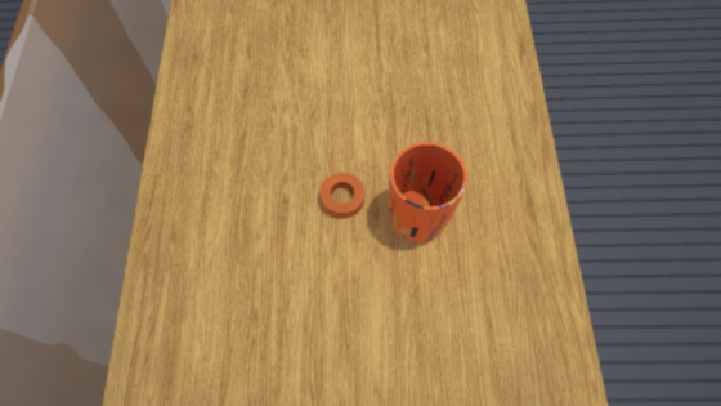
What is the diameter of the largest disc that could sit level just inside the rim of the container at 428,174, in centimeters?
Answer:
8 cm
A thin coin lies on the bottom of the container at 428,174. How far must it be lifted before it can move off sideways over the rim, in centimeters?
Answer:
11 cm
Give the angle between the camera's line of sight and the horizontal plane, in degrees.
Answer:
65°
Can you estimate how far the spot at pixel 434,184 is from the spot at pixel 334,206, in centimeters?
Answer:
13 cm
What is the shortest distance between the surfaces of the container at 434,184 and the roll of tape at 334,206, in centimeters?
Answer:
3 cm
